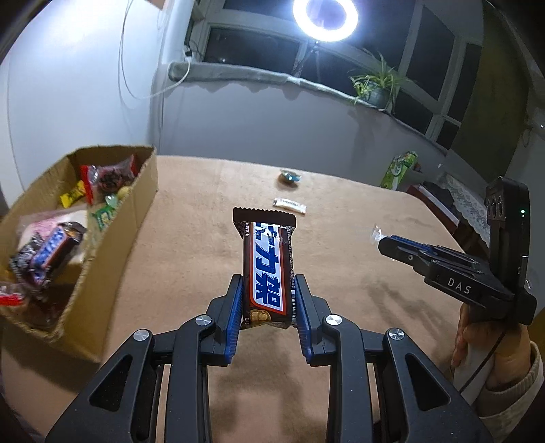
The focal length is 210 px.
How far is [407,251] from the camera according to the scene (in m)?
0.159

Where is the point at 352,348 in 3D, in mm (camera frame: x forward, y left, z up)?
(62, -30, -44)

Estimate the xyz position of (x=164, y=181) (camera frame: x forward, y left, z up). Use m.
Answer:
(0.292, 0.162, 0.071)

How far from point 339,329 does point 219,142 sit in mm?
799

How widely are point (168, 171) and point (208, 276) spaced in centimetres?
21.5

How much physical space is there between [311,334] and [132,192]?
0.631ft

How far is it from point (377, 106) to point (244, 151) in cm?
62.7

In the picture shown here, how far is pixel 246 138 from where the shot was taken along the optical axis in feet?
2.482

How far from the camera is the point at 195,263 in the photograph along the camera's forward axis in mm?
200

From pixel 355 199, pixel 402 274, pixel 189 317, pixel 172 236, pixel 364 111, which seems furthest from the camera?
pixel 364 111

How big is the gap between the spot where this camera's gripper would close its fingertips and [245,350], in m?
0.069

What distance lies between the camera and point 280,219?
142mm

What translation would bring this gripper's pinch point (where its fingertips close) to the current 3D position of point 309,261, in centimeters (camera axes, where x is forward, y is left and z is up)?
(10.9, -4.8, -0.5)

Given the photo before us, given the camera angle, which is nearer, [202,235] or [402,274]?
[202,235]

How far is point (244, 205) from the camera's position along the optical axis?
29.2 centimetres

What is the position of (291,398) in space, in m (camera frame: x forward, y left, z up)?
(0.121, -0.018, -0.132)

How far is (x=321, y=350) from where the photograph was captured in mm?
68

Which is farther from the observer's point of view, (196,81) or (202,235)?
(196,81)

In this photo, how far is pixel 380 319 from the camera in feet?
0.634

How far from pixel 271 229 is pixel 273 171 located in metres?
0.282

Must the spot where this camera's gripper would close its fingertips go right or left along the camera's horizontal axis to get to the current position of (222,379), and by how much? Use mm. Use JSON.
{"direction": "left", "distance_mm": 35}

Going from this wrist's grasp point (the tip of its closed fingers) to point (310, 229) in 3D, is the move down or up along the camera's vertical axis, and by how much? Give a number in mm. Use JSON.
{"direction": "up", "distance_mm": 31}

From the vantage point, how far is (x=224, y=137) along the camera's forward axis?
2.424 feet

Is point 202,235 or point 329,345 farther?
point 202,235

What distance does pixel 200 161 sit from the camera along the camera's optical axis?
359mm

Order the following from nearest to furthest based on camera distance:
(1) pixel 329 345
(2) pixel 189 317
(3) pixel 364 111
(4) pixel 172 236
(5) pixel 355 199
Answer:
1. (1) pixel 329 345
2. (2) pixel 189 317
3. (4) pixel 172 236
4. (5) pixel 355 199
5. (3) pixel 364 111

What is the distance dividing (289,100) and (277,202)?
576 mm
